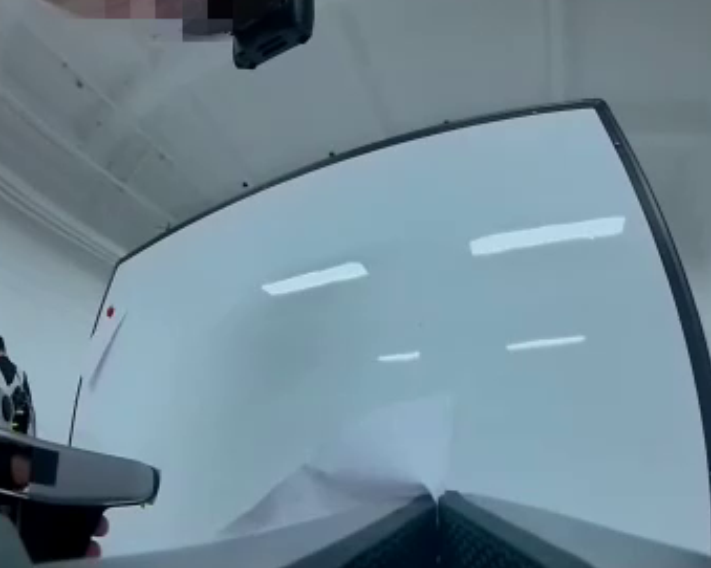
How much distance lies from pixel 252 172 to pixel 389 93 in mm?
1505

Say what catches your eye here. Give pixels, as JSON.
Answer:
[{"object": "paper", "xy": [363, 460]}]

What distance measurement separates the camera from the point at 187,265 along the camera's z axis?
1.998 ft

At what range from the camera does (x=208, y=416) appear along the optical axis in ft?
1.311

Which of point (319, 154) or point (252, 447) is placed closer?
point (252, 447)

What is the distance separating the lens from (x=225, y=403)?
393mm

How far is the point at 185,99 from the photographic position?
8.332 ft

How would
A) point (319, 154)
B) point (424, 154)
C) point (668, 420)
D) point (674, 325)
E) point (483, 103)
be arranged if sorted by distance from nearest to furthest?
point (668, 420) < point (674, 325) < point (424, 154) < point (483, 103) < point (319, 154)

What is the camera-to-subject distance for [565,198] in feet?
0.974

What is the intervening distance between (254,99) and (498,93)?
1922mm

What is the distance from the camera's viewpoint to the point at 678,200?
224.1 cm

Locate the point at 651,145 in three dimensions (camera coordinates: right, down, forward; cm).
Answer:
(255.4, -141.3, 202.8)

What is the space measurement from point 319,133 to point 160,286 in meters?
2.474

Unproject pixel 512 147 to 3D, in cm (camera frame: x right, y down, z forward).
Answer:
(19.1, -18.3, 36.5)

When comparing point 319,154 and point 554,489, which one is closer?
point 554,489

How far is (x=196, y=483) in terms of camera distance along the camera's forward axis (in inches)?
14.30

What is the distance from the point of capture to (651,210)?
0.789 ft

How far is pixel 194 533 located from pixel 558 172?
0.636 meters
